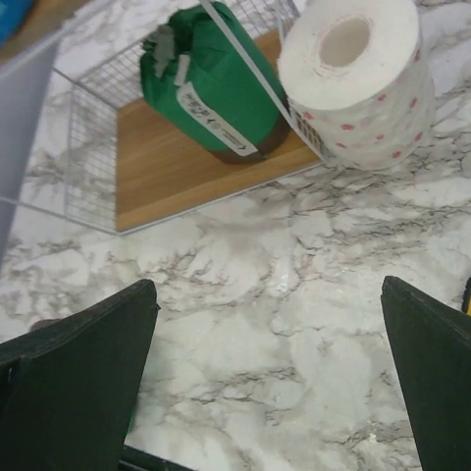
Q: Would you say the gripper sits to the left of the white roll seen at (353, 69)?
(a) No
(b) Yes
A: b
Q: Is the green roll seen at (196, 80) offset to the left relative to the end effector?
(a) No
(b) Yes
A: b
